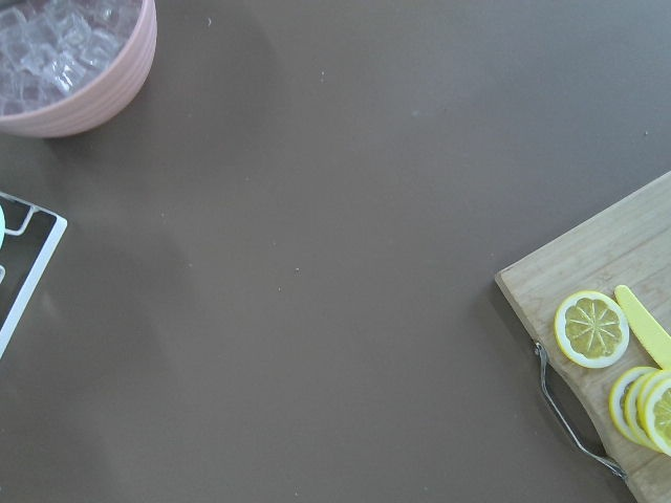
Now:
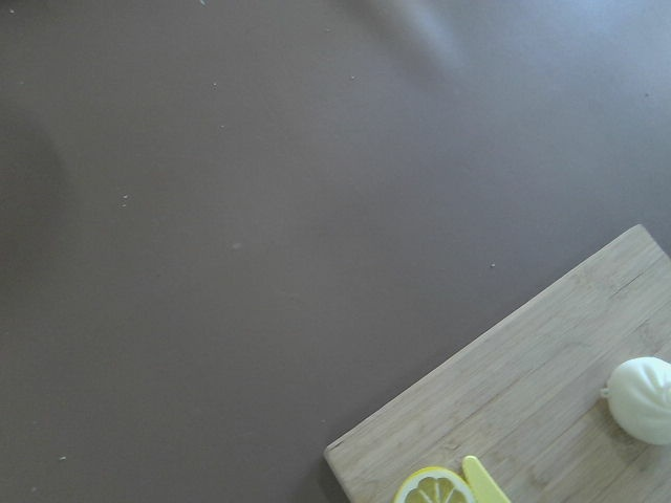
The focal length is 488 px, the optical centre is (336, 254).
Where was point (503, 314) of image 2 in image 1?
[655, 176]
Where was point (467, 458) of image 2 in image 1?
[619, 287]
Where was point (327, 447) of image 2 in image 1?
[499, 272]
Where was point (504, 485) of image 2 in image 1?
[652, 310]
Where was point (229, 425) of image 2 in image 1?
[416, 254]
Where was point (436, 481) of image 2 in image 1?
[592, 301]
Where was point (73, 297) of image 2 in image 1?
[292, 153]
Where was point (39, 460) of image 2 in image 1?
[279, 270]
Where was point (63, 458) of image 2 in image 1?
[295, 269]
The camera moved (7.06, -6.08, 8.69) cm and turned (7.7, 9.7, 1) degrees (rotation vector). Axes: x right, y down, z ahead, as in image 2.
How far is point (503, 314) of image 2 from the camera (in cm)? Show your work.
Match in image 1: (655, 176)
Lens distortion: small
With the camera's turn undone = (655, 176) rotated by (-7.7, -9.7, -1) degrees = (544, 242)
Shift in y = 242 - 314 = -72 px
Pixels from centre = 242 - 254 = -12 px
Depth = (focal length * move down - pixels from centre * move ahead) / shift = (488 * (-6.08) - (-12) * 8.69) / (-72) = (-2967.04 - (-104.28)) / (-72) = -2862.76 / (-72) = 39.8 cm
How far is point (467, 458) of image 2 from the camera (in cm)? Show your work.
Match in image 1: (619, 287)
Lens distortion: small
With the camera's turn undone = (619, 287) rotated by (-7.7, -9.7, -1) degrees = (522, 345)
Shift in y = 345 - 458 = -113 px
Pixels from centre = 345 - 254 = 91 px
Depth = (focal length * move down - pixels from centre * move ahead) / shift = (488 * (-6.08) - 91 * 8.69) / (-113) = (-2967.04 - 790.79) / (-113) = -3757.83 / (-113) = 33.3 cm
